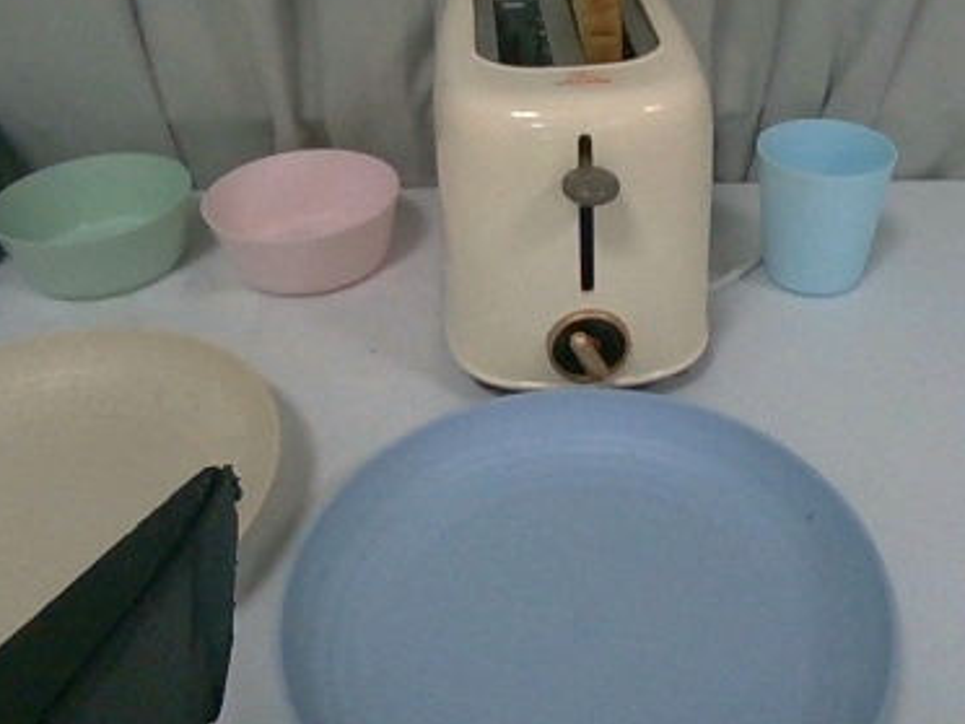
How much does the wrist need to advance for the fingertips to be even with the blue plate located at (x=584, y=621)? 7.7 inches
